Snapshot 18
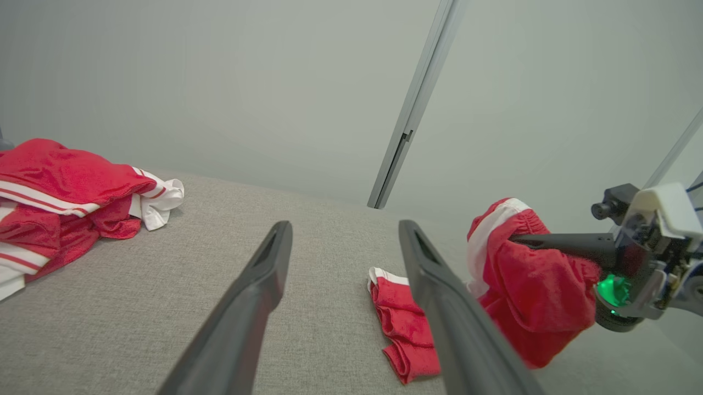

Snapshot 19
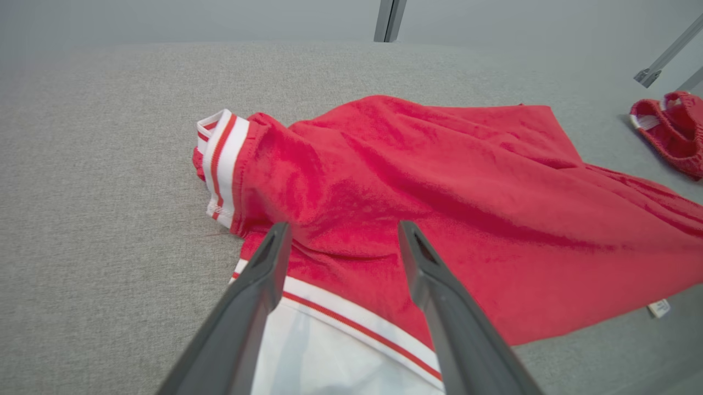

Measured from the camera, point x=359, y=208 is 0.172 metres away.
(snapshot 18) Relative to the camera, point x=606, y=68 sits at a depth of 0.762 metres.
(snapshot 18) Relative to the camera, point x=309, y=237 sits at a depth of 0.358 metres.
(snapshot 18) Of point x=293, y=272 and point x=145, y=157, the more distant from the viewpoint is point x=145, y=157.
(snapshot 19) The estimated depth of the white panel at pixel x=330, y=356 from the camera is 0.146 metres.
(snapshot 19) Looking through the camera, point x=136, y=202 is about 0.187 metres away.
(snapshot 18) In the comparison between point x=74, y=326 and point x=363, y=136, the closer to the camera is point x=74, y=326.
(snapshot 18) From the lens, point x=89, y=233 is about 0.240 metres away.
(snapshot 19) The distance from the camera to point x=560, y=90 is 0.371 metres.
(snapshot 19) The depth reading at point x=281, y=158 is 0.158 metres.
